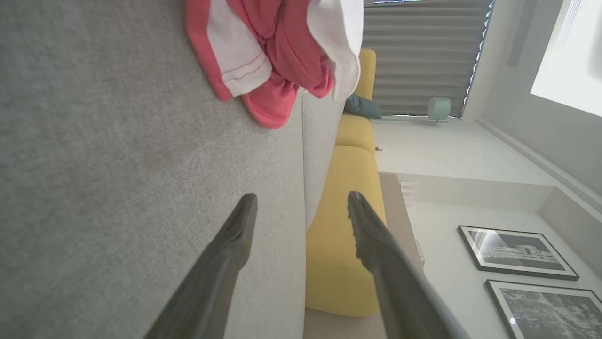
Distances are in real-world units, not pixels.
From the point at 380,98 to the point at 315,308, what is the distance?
3.386 m

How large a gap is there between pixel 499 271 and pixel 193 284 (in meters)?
1.958

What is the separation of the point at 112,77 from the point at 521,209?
2778mm

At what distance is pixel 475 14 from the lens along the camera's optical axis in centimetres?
280.3

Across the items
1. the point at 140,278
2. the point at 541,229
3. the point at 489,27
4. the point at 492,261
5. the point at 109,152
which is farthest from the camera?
the point at 489,27

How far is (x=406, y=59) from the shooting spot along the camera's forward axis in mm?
3229

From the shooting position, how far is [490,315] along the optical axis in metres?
1.193

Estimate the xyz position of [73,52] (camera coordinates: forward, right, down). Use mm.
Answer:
(76, -80, -45)

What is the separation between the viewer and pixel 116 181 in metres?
0.097

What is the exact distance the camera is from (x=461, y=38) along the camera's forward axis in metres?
2.968

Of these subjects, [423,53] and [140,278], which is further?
[423,53]

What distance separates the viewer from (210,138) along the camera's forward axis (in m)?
0.150

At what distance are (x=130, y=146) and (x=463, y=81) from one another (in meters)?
4.172

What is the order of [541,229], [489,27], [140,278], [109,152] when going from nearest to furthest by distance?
[109,152], [140,278], [541,229], [489,27]

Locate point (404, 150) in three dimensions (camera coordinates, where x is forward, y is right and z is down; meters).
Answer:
(2.439, 1.095, -0.311)

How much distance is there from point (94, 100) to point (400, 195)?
6.122ft

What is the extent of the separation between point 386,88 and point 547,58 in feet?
5.838

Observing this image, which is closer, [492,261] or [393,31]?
[492,261]

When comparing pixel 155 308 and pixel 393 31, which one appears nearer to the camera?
pixel 155 308

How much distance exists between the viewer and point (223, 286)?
6.6cm

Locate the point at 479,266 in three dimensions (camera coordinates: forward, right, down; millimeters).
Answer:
(1461, 1159, 567)

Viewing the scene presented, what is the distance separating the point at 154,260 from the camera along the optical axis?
12.0 cm

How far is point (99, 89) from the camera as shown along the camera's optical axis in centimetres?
8.6
